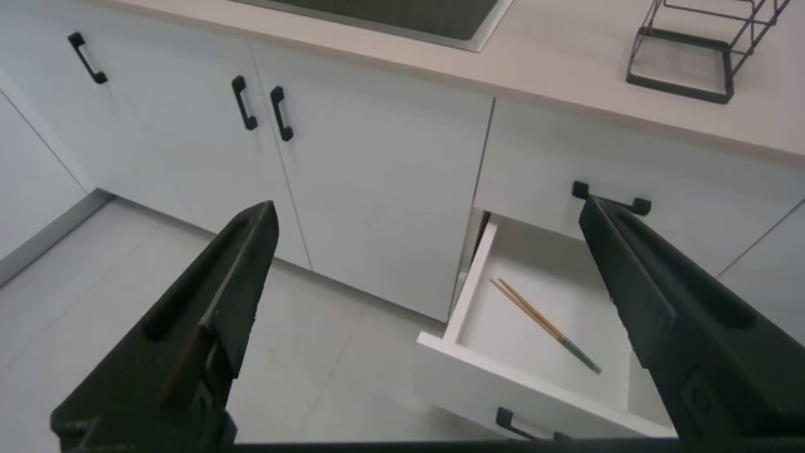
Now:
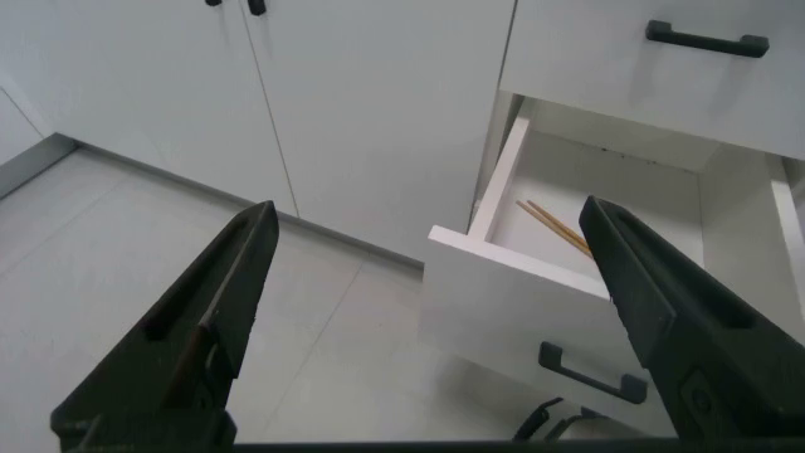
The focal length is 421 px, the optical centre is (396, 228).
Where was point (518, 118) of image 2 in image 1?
[489, 223]
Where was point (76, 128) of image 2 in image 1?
[114, 183]
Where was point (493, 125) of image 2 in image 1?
[470, 227]
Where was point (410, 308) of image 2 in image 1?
[406, 348]
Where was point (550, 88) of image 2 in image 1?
[510, 211]
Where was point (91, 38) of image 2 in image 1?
[142, 131]
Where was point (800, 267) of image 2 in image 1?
hidden
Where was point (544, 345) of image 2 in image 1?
[500, 409]
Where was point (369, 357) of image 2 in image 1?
[371, 391]
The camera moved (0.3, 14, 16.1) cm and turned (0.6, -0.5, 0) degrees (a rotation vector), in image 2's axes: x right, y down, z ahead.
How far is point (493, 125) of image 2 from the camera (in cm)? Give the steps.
Same point in image 1: (470, 227)
Lens distortion: small
With the camera's turn undone = (470, 227) rotated by (-0.6, 0.5, 0) degrees = (474, 231)
Parallax in y = 231 − 125 = 106 px
Pixels from centre = 231 − 228 = 3 px
Depth = (focal length × move down − pixels from centre × move ahead) ÷ parallax = (421 × 14 − 3 × 16.1) ÷ 106 = (5894 − 48.3) ÷ 106 = 5845.7 ÷ 106 = 55.1 cm
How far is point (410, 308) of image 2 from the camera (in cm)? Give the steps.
Same point in image 1: (406, 348)
Lens distortion: small
With the camera's turn undone = (406, 348) rotated by (-0.6, 0.5, 0) degrees = (410, 353)
Parallax in y = 353 − 308 = 45 px
Pixels from centre = 353 − 228 = 125 px
Depth = (focal length × move down − pixels from centre × move ahead) ÷ parallax = (421 × 14 − 125 × 16.1) ÷ 45 = (5894 − 2012.5) ÷ 45 = 3881.5 ÷ 45 = 86.3 cm
